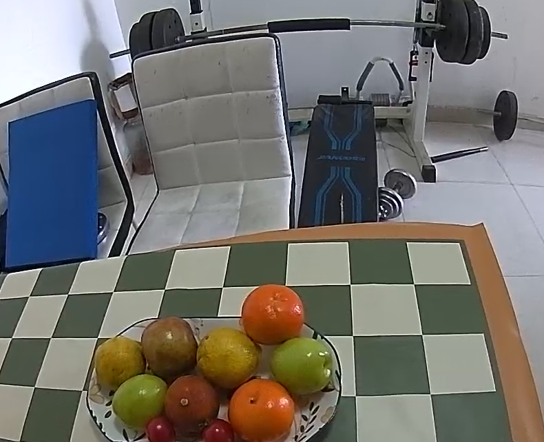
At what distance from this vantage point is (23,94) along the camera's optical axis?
3.586 feet

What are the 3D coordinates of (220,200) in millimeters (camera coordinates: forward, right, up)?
(1187, -143, 61)

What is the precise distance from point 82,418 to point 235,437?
196mm

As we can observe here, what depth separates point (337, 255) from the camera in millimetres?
553

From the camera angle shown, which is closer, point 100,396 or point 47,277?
point 100,396

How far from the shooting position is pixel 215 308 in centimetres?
51.2

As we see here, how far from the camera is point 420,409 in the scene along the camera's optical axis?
37.9cm

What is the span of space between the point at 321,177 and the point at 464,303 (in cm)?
123.0

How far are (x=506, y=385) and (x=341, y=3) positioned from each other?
197.2 cm

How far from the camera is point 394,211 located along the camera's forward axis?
161.9cm

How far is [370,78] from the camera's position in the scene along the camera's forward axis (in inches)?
82.76

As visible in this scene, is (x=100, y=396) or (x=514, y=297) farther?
(x=514, y=297)

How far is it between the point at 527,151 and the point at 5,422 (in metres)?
2.494

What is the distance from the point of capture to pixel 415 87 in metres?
1.924

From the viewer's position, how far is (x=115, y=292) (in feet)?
1.828

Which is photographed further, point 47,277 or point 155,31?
point 155,31

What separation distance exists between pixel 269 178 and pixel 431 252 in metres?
0.735

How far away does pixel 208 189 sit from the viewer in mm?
1230

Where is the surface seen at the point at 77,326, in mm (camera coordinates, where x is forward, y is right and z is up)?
(522, -267, -129)

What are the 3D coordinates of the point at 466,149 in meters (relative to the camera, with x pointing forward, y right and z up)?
(2.080, 1.007, 0.427)

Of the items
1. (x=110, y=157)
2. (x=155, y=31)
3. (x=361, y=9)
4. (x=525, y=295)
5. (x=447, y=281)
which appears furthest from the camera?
(x=361, y=9)

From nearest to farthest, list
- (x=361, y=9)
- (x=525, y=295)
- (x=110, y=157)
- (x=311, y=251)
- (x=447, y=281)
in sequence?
1. (x=447, y=281)
2. (x=311, y=251)
3. (x=110, y=157)
4. (x=525, y=295)
5. (x=361, y=9)

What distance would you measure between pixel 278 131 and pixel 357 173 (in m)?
0.609
